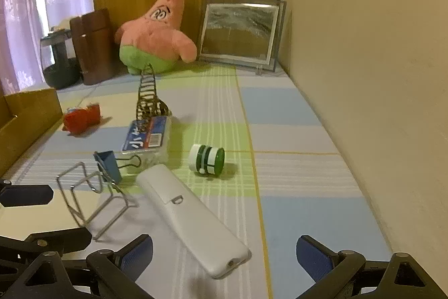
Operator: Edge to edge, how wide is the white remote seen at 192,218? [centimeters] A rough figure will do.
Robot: Something like 4 centimeters.
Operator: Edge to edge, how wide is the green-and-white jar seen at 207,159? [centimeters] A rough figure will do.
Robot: Something like 4 centimeters.
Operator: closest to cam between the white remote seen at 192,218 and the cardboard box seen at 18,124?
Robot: The nearer one is the white remote.
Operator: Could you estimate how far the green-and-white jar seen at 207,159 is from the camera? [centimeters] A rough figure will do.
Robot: Depth: 26 centimeters.
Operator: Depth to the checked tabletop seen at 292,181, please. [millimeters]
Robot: Close to 267 millimeters.
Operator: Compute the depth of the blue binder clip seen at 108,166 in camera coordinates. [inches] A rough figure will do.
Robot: It's 10 inches away.
